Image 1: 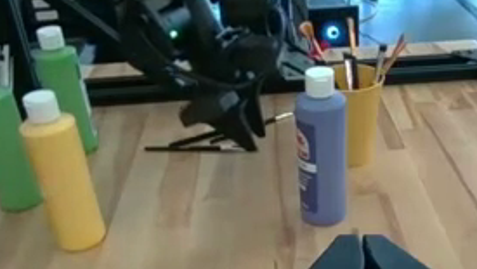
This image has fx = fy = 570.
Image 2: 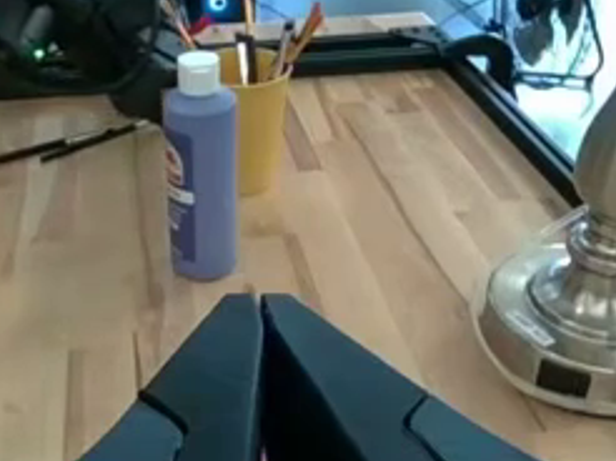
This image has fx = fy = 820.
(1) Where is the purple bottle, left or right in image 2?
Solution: Left
